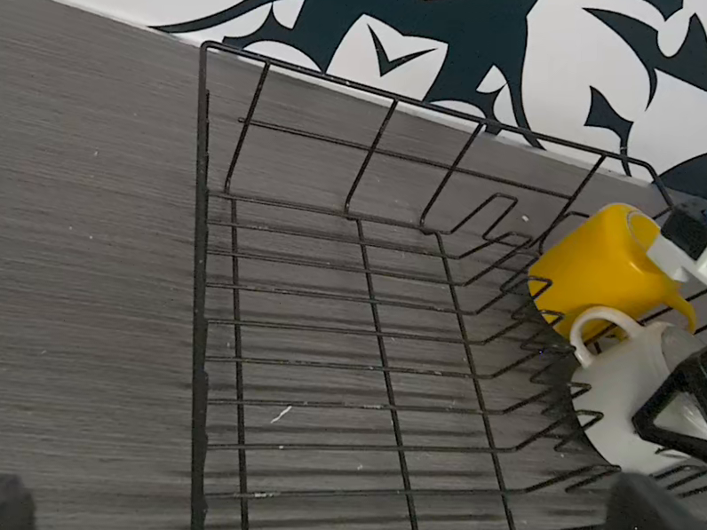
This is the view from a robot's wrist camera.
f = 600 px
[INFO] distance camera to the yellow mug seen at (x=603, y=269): 491 millimetres
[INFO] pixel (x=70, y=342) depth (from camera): 375 millimetres
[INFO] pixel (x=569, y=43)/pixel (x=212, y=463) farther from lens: pixel (x=569, y=43)
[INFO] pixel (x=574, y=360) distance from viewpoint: 572 millimetres
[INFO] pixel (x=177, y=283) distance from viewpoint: 429 millimetres
